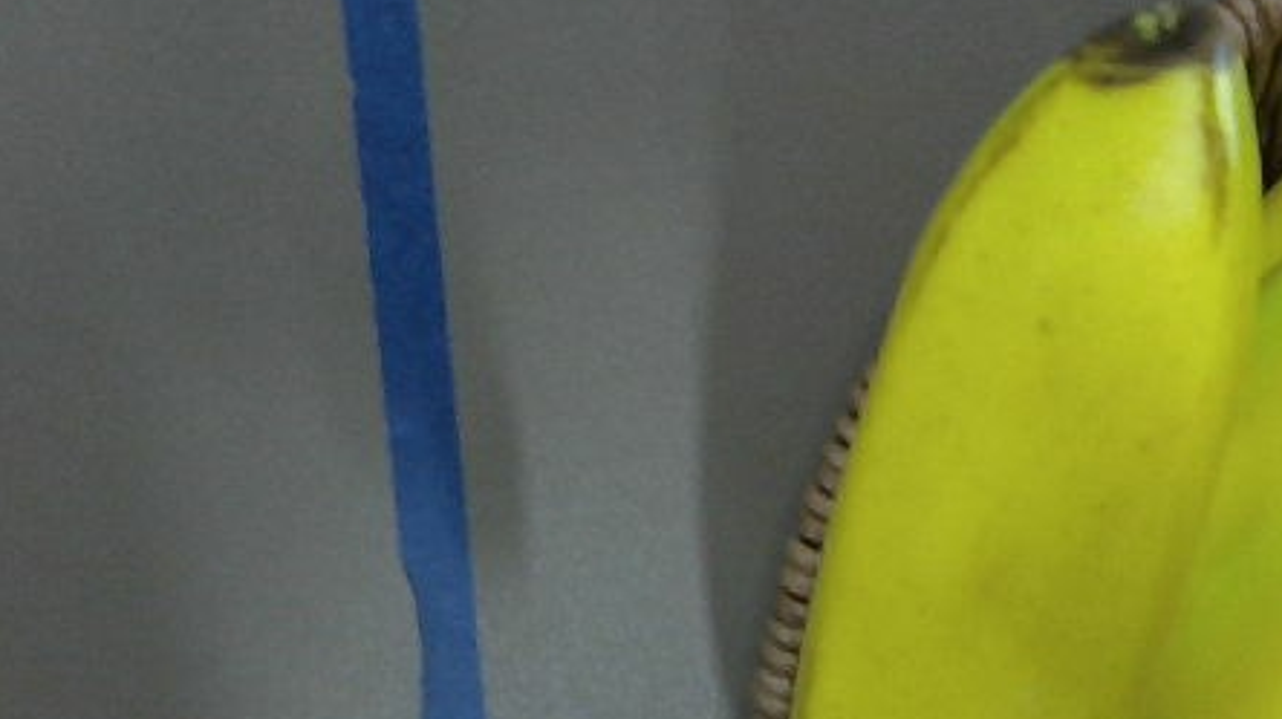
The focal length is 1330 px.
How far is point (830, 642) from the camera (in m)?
0.142
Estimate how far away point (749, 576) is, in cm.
20.9
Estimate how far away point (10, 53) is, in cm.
17.6
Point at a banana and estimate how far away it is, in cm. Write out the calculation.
Position in the image: (1029, 472)
Endpoints: (850, 462), (1195, 533)
Size in pixels = √((1195 − 850)² + (533 − 462)²) = 352 px
Real size ≈ 3.5 cm
Depth = focal length × real size / size in pixels = 1330 × 3.5 / 352 = 13.2 cm
